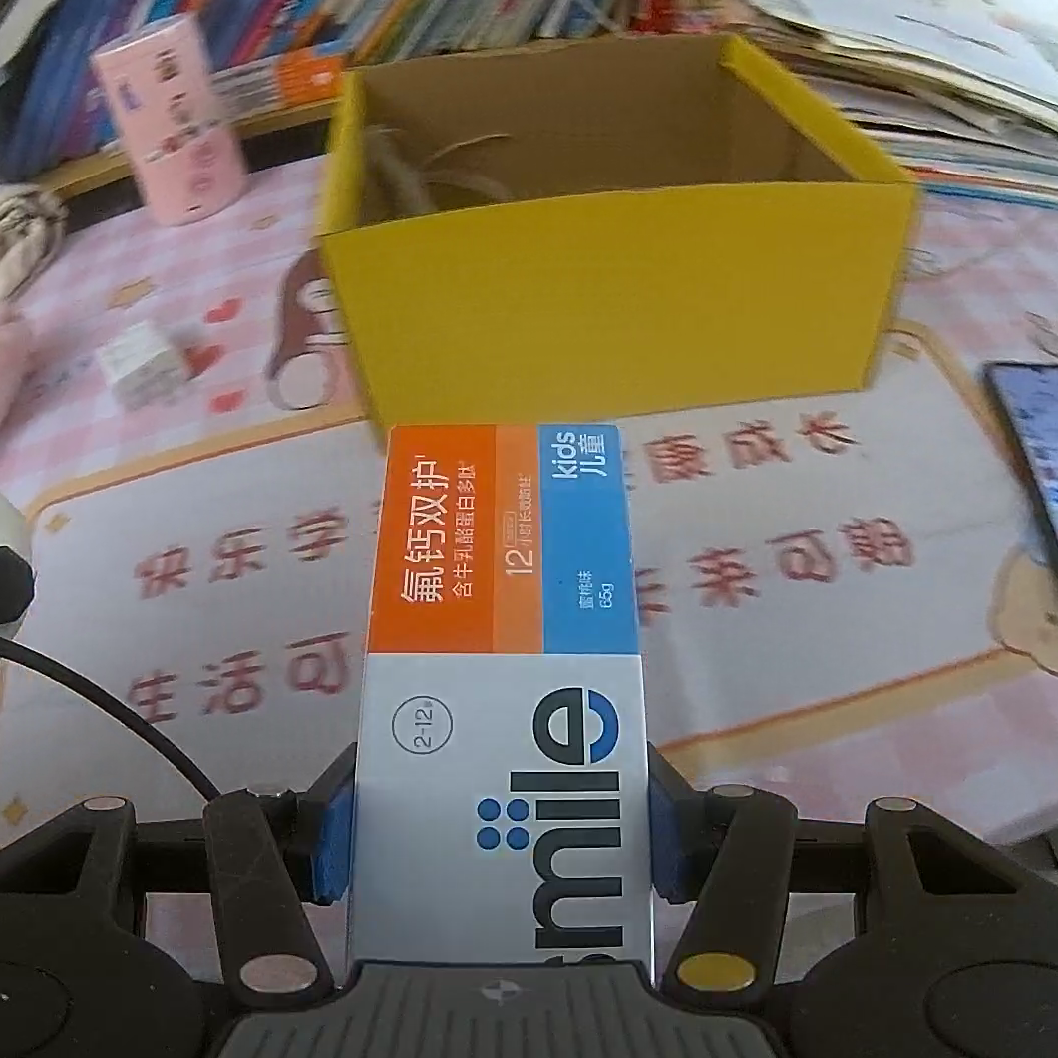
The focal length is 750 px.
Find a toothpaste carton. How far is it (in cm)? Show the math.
Position in the image: (507, 675)
Edge pixels: (362, 695), (645, 695)
Apparent size = 645 - 362 = 283 px
True size ≈ 4.8 cm
Depth = focal length × true size / apparent size = 750 × 4.8 / 283 = 12.7 cm
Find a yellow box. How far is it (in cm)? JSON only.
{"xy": [621, 275], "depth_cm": 26.8}
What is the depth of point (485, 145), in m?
0.41
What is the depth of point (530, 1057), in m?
0.05
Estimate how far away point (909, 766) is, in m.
0.24
